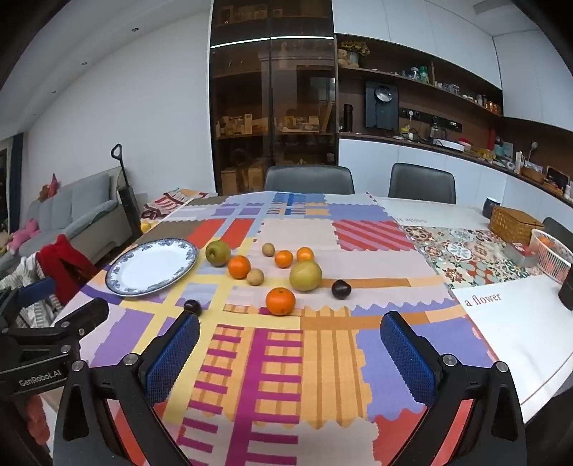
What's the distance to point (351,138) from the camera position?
Approximately 1.162 m.
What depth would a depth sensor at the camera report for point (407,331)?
Approximately 0.082 m.
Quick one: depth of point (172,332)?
Approximately 0.082 m.
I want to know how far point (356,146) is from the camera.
Approximately 1.180 m.
